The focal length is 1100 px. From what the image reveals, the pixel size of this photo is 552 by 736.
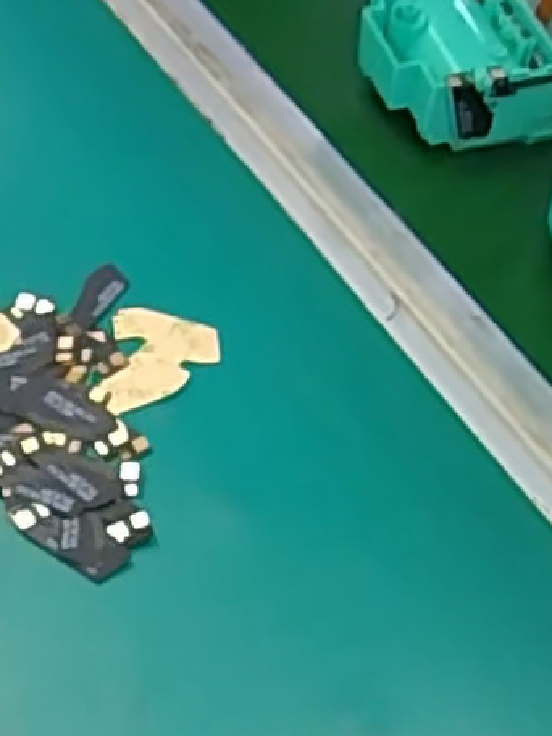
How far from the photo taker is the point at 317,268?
404 mm

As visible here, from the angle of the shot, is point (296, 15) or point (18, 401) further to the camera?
point (296, 15)

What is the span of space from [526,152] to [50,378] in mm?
221

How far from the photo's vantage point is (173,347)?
37.3cm

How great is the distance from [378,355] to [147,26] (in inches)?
7.72

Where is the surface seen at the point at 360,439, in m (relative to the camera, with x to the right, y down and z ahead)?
(0.028, 0.024, 0.362)

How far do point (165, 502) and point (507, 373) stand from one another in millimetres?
130

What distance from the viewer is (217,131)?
445mm

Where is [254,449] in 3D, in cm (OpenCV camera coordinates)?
(-0.7, 2.7, 35.6)

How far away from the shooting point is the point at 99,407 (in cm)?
35.6

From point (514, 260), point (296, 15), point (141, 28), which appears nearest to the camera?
point (514, 260)

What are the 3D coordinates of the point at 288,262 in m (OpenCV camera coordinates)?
(0.004, -0.038, 0.403)

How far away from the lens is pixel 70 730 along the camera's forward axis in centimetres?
29.7

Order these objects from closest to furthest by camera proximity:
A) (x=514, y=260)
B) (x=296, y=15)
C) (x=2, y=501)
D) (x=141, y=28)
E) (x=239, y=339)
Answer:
(x=2, y=501) → (x=239, y=339) → (x=514, y=260) → (x=141, y=28) → (x=296, y=15)

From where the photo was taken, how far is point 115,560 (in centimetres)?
32.7

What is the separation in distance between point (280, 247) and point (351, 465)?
0.094 m

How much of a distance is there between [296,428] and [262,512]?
34 mm

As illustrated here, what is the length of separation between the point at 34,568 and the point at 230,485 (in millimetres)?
67

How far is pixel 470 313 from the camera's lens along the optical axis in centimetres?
40.0

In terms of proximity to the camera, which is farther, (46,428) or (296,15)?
(296,15)

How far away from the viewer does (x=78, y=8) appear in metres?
0.492

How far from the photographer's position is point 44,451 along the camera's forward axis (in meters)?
0.342

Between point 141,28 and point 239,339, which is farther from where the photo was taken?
point 141,28
